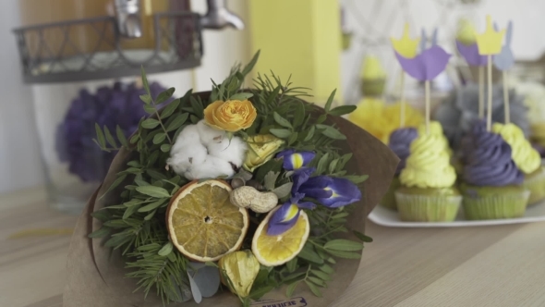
> Would you mind estimating how wide the dried orange slice located at (206, 221) is?
2.4 inches
> Camera-to-purple paper topper located at (425, 63) range?
30.7 inches
> So how long's the purple frosting cupcake located at (491, 178)?
3.7 inches
